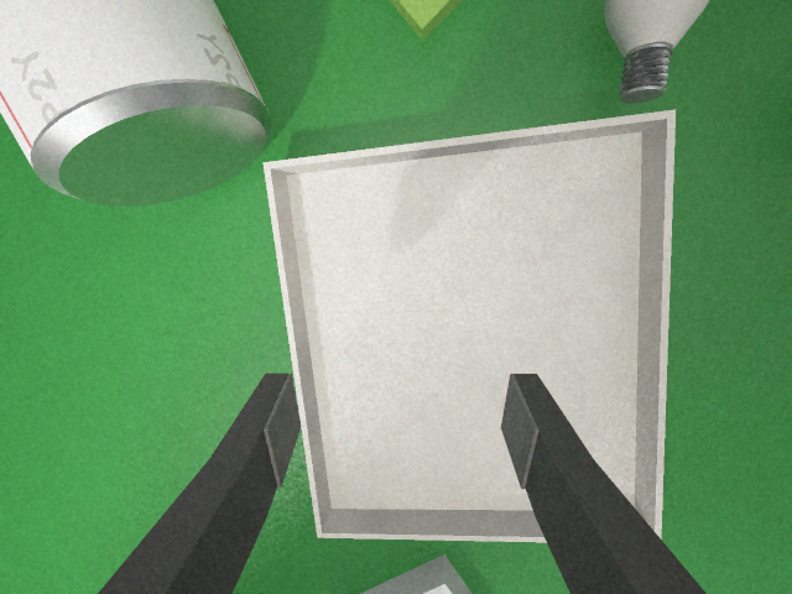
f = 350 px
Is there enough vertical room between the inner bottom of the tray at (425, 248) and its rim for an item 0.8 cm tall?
Yes.
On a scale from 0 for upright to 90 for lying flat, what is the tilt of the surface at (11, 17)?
86 degrees.
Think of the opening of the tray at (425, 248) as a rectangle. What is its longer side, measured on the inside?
16.7 cm.
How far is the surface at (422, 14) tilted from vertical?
89 degrees.
